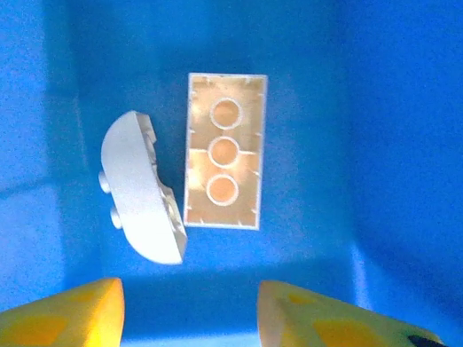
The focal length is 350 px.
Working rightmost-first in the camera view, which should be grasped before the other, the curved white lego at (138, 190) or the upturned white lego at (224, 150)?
The upturned white lego
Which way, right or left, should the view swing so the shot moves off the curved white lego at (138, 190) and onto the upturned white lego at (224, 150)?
Right
